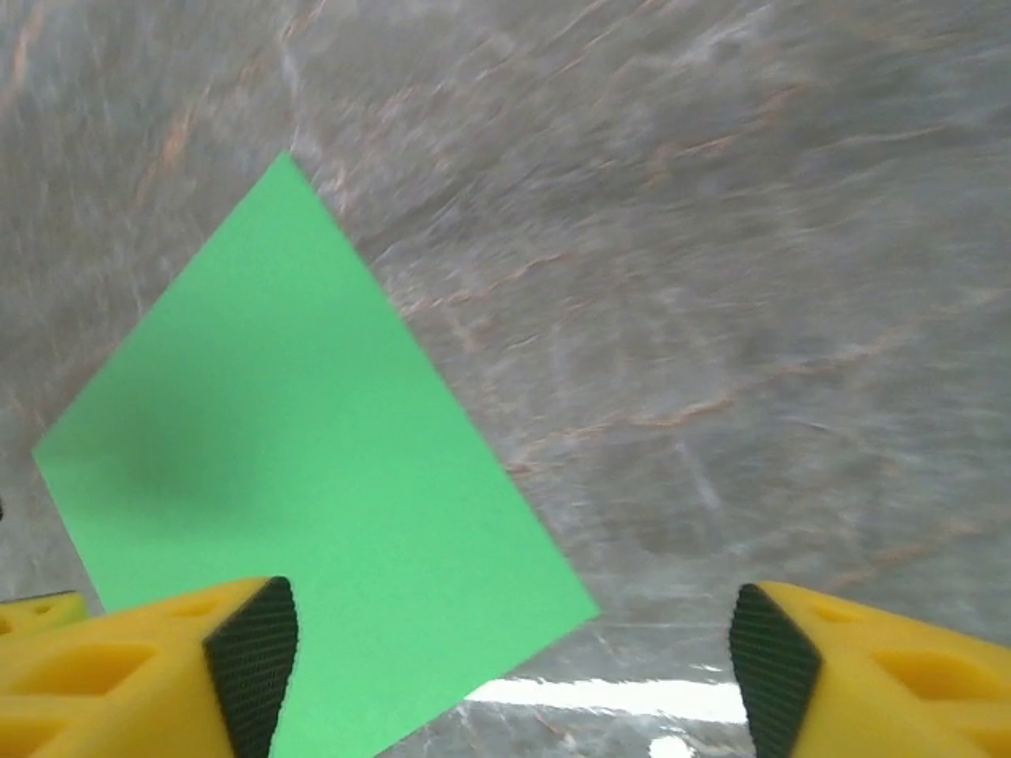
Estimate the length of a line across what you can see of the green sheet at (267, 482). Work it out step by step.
Real size ≈ 18.8 cm
Opposite edges: (151, 312), (428, 719)
Size in the image = √((428 - 151)² + (719 - 312)²) = 492 px
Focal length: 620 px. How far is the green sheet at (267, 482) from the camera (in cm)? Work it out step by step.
Depth = focal length × real size / size in the image = 620 × 18.8 / 492 = 23.7 cm
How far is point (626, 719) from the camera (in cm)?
17.5
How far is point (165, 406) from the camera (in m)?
0.25
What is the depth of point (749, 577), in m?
0.16
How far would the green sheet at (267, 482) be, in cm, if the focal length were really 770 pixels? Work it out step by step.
Depth = focal length × real size / size in the image = 770 × 18.8 / 492 = 29.4 cm
